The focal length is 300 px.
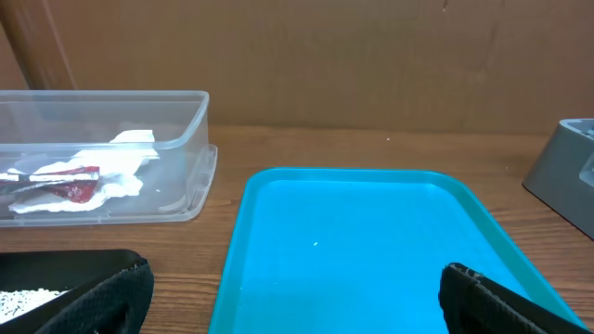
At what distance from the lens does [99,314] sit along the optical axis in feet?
0.231

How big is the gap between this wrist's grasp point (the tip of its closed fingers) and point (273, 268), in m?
0.217

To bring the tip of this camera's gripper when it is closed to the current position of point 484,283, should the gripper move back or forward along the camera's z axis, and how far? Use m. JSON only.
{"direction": "back", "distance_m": 0.019}

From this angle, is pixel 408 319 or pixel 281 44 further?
pixel 281 44

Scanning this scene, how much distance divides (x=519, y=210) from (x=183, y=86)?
1.930 ft

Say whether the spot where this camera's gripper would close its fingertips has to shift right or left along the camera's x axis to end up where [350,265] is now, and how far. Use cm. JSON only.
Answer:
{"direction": "right", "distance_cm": 5.3}

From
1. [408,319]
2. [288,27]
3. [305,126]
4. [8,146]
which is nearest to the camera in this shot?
[408,319]

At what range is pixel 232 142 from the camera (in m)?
0.553

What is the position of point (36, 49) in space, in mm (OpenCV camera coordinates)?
(-480, -217, 546)

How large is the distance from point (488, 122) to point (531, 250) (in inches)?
13.99

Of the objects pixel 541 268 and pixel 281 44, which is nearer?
pixel 541 268

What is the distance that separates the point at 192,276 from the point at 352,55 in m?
0.447

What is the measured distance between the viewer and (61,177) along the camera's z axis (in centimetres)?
33.1

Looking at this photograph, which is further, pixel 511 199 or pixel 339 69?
pixel 339 69

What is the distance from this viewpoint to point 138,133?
46.7 cm

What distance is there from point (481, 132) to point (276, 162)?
1.454 ft

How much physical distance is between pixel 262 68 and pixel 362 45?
18.5cm

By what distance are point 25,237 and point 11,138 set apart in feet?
0.740

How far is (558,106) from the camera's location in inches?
23.40

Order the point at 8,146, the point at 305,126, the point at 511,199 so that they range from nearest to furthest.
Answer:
1. the point at 8,146
2. the point at 511,199
3. the point at 305,126

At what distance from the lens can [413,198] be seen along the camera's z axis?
0.414 meters

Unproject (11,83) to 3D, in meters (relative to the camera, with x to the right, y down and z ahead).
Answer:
(-0.540, -0.159, 0.562)

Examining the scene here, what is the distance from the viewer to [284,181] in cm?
43.9

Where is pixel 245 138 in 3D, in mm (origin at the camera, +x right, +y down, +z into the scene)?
(-100, -56, 567)

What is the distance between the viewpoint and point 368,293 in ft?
0.915

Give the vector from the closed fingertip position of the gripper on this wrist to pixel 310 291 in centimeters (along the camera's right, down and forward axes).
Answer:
(1.2, 8.1, 18.3)

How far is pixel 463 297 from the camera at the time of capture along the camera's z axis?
8.3cm
